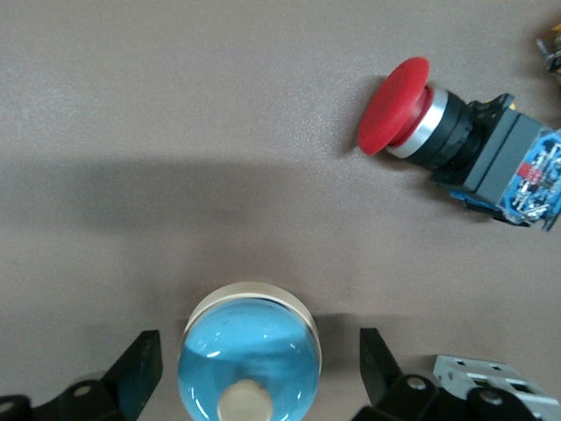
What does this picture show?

It shows a robot gripper's view of a grey-beige surface with a glossy blue dome and a red push button attached to electronics.

Compute the depth of the blue bell at (249, 361) in camera coordinates. (Unit: cm) Reply in plain English.

I'd estimate 12.4 cm.

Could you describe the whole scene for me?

A plain greyish-beige surface holds a few scattered objects, with soft shadows falling across it. At the bottom, a shiny blue dome with a cream rim and a cream button sits between black gripper fingers, with a pale slotted piece at the lower right. On the right lies a red mushroom-shaped push button attached to a dark grey housing with a blue circuit board, and part of another object peeks in at the top right corner.

How far does the point at (74, 81) lie from the point of view of this shot? (Unit: cm) Reply in plain English.

Estimated at 14.1 cm.

Between the point at (382, 178) and the blue bell at (249, 361), how far is it? (Unit: cm) Reply in plain English.

It's about 9.3 cm.

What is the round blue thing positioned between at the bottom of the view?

Two black gripper fingers

